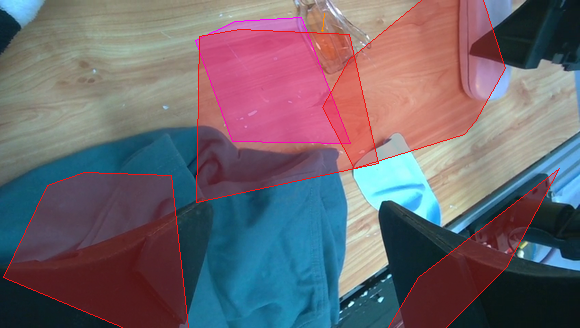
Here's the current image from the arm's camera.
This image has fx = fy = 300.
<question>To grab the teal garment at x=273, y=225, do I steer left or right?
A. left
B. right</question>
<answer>A. left</answer>
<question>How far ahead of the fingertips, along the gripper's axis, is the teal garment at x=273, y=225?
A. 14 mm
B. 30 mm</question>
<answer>B. 30 mm</answer>
